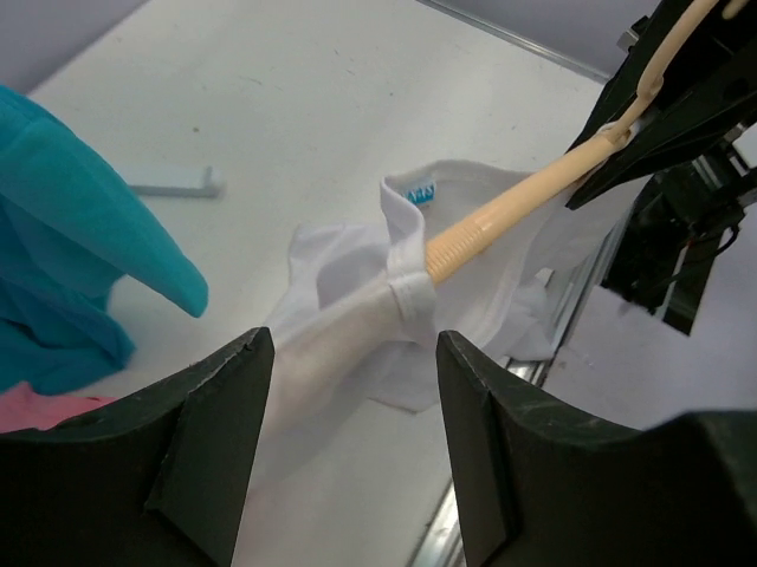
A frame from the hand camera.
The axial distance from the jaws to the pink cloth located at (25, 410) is 10 cm.
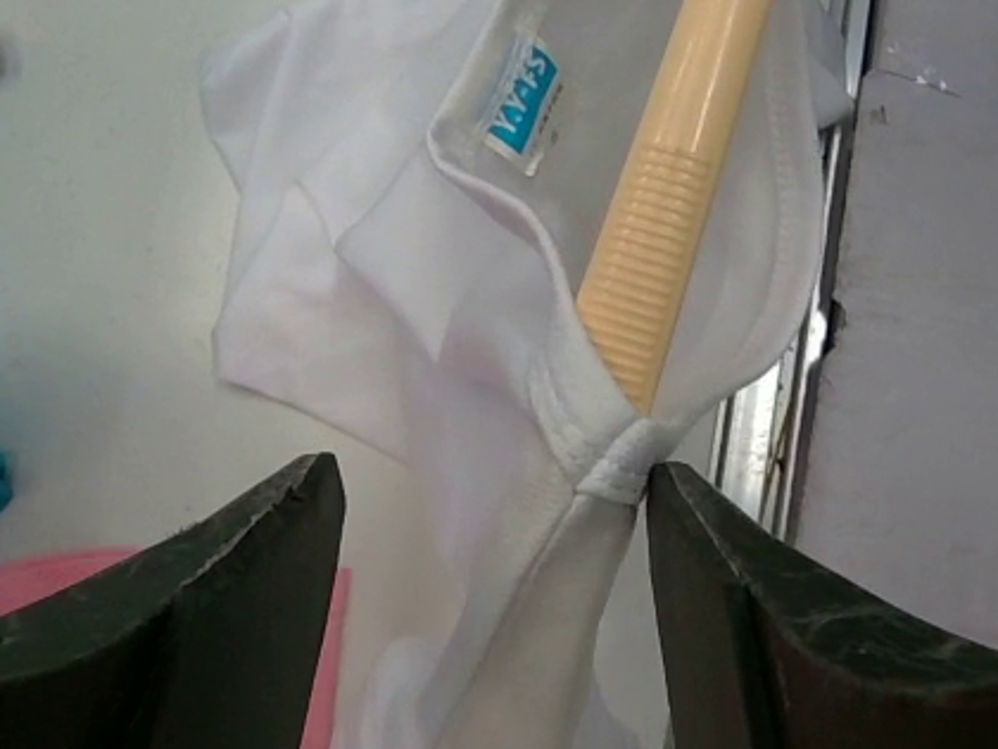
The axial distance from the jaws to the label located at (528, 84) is 9 cm.
